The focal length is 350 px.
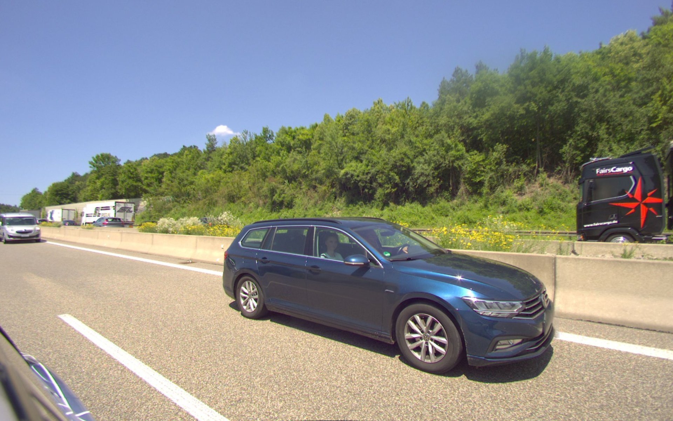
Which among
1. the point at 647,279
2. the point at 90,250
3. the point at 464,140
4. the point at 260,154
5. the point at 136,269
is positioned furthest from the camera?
the point at 260,154

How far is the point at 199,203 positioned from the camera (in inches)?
2599

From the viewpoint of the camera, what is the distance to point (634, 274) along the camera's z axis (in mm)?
4515

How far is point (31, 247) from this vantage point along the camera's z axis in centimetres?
1926

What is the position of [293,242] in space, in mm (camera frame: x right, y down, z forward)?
(-558, 482, 5178)

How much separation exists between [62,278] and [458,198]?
102 feet

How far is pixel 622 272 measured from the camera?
15.0 ft

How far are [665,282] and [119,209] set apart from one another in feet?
179

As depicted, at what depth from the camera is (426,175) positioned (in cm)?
3531

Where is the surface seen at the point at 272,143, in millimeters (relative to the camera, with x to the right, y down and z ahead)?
(-11952, -12966, 70674)

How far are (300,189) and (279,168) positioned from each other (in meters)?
5.10

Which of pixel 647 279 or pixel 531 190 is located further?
pixel 531 190

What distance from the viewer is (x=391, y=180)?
1520 inches

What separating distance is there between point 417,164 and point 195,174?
186 feet

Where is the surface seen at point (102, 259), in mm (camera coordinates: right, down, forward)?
(-8479, 1815, 12968)

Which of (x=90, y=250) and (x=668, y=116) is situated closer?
(x=90, y=250)

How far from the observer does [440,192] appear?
36.3m

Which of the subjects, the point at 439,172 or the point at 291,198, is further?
the point at 291,198

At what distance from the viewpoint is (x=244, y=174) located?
62246mm

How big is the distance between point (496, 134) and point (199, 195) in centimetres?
5512

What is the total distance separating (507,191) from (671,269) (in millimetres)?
31055

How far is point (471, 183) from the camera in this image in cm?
3353

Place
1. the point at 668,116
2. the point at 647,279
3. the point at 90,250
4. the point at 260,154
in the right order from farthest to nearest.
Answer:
the point at 260,154 > the point at 668,116 > the point at 90,250 > the point at 647,279
